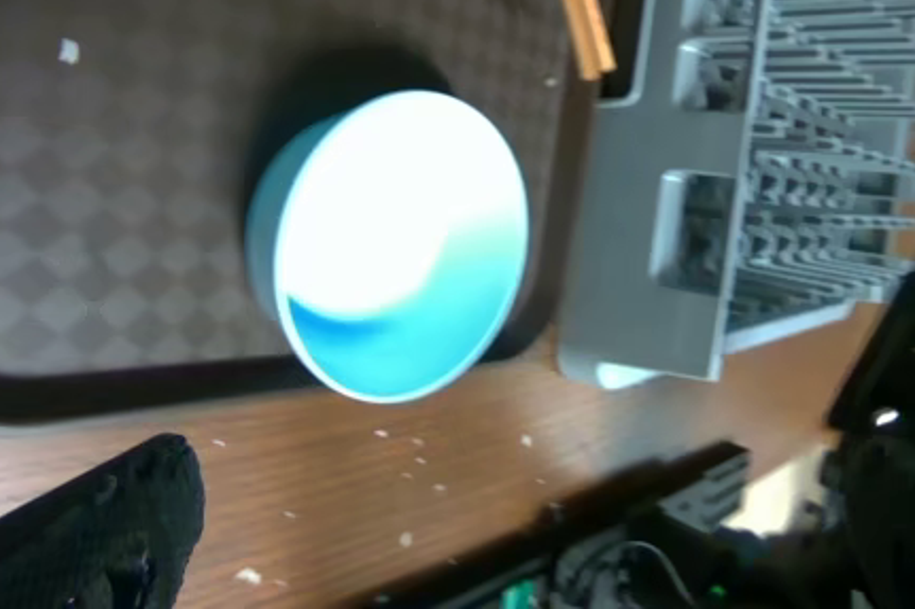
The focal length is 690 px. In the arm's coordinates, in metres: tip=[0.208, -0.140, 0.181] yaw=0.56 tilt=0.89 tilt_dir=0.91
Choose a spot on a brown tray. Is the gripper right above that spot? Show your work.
Brown tray: at (52, 304)
Spot straight below the gripper: (64, 257)
Error right in the image ~ -0.005 m
Error up in the image ~ -0.015 m
Image right, in the arm's axes = (cos(yaw), sin(yaw)) = (cos(0.56), sin(0.56)) = (0.847, 0.531)
Image up, in the arm's axes = (-sin(yaw), cos(yaw)) = (-0.531, 0.847)
Move = error right * image right + error up * image up = -0.005 * (0.847, 0.531) + (-0.015) * (-0.531, 0.847) = (0.004, -0.015) m
New position = tip + move = (0.208, -0.140) + (0.004, -0.015) = (0.212, -0.155) m
Distance to move = sqrt(0.004**2 + (-0.015)**2) = 0.016 m
Lined up (within 0.02 m)? 0.016 < 0.02, so yes
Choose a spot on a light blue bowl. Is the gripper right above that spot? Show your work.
Light blue bowl: at (391, 336)
Spot straight below the gripper: (64, 257)
Error right in the image ~ 0.116 m
Error up in the image ~ -0.052 m
Image right, in the arm's axes = (cos(yaw), sin(yaw)) = (cos(0.56), sin(0.56)) = (0.847, 0.531)
Image up, in the arm's axes = (-sin(yaw), cos(yaw)) = (-0.531, 0.847)
Move = error right * image right + error up * image up = 0.116 * (0.847, 0.531) + (-0.052) * (-0.531, 0.847) = (0.126, 0.018) m
New position = tip + move = (0.208, -0.140) + (0.126, 0.018) = (0.334, -0.122) m
Distance to move = sqrt(0.126**2 + 0.018**2) = 0.127 m
Lined up (within 0.02 m)? 0.127 >= 0.02, so no
